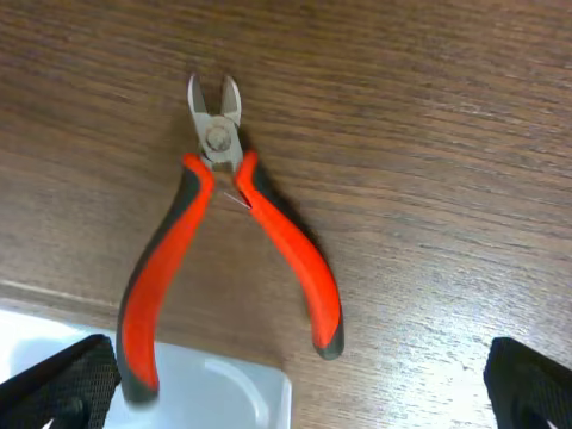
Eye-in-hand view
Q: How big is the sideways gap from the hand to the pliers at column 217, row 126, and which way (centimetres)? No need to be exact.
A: Left by 3 centimetres.
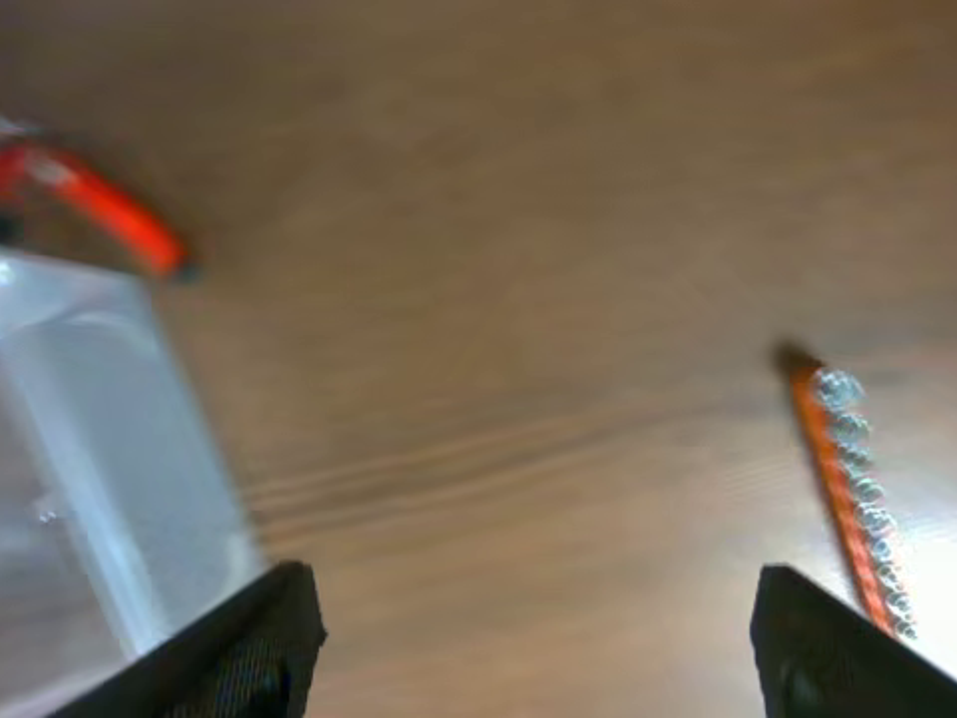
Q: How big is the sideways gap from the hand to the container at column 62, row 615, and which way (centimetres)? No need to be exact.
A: Left by 22 centimetres.
